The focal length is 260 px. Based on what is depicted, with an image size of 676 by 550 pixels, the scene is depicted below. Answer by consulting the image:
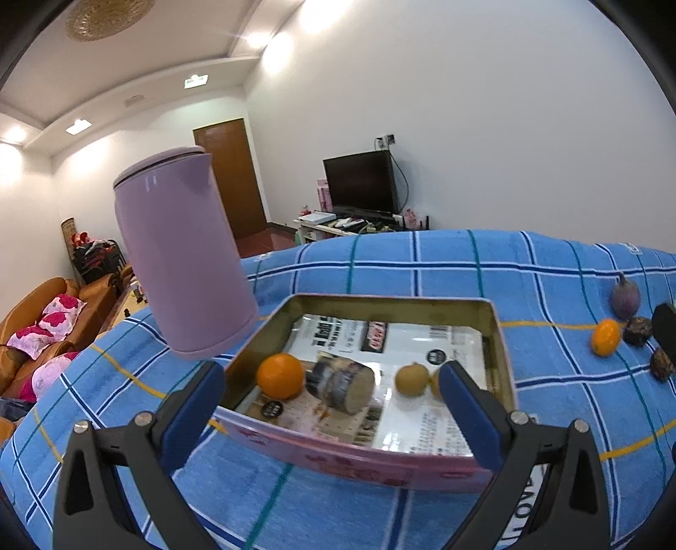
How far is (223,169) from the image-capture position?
3.652m

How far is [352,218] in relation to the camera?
203.0cm

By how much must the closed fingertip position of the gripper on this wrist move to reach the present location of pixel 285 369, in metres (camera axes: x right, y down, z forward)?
(-0.036, 0.029, 0.067)

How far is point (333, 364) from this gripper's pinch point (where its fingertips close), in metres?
0.055

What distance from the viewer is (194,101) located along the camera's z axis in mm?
2973

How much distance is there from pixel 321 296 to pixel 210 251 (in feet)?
0.422

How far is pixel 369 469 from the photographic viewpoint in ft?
0.382

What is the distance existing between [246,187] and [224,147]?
32.09 inches

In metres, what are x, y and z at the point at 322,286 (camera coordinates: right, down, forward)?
(-0.012, -0.004, 0.325)

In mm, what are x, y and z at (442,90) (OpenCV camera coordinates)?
(633, -1130, 1042)

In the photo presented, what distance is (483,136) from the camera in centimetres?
101.1

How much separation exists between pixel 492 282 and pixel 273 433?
0.271 m

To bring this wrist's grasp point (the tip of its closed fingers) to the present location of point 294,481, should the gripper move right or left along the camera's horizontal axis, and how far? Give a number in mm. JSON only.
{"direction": "left", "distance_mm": 24}

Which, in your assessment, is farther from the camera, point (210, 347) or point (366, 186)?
point (366, 186)

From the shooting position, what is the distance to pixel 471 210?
1.284 m

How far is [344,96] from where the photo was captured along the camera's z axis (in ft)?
5.550

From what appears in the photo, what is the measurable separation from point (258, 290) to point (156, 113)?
4568 mm

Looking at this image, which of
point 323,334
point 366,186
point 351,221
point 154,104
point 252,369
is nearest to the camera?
point 252,369

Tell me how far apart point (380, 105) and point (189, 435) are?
1.985 m

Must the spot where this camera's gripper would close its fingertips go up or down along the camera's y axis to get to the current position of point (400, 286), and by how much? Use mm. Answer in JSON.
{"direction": "up", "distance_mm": 38}

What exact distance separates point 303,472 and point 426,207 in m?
1.696

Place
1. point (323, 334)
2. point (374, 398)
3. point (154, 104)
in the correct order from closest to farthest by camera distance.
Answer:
point (374, 398), point (323, 334), point (154, 104)

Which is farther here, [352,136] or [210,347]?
[352,136]

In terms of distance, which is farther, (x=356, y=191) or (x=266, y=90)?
(x=266, y=90)

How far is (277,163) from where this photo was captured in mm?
3246

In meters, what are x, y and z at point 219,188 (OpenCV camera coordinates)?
(-1.826, -1.660, 3.727)

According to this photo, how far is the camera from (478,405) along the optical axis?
0.072 meters
